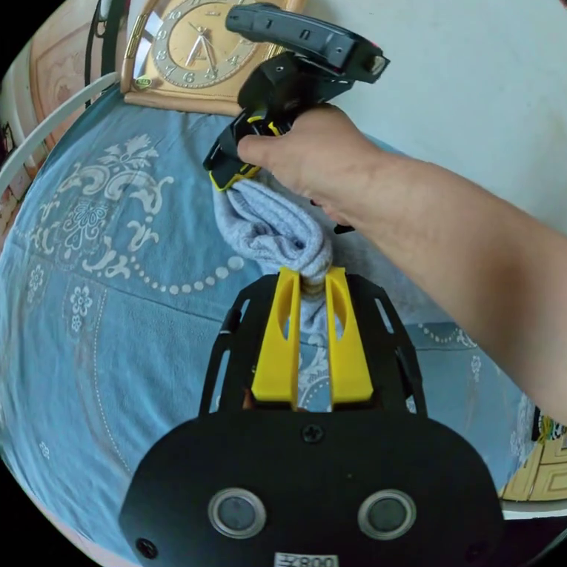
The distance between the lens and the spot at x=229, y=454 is 0.044 m.
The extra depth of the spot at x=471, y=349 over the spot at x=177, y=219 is 0.091 m.
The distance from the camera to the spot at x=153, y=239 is 0.300 m.
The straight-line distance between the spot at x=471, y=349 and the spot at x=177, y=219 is 0.769 m.
